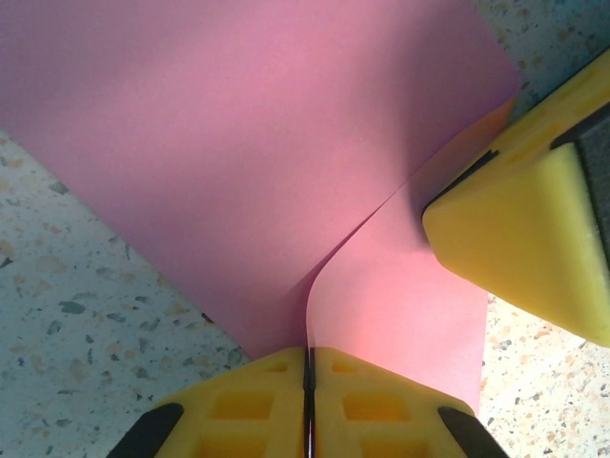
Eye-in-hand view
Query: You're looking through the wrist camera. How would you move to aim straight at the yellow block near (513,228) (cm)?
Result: 3.5 cm to the right / 4.4 cm up
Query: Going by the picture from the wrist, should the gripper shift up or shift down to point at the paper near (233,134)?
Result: up
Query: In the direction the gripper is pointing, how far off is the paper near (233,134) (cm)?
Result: about 1.5 cm
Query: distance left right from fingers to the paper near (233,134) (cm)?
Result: 1.7 cm to the left
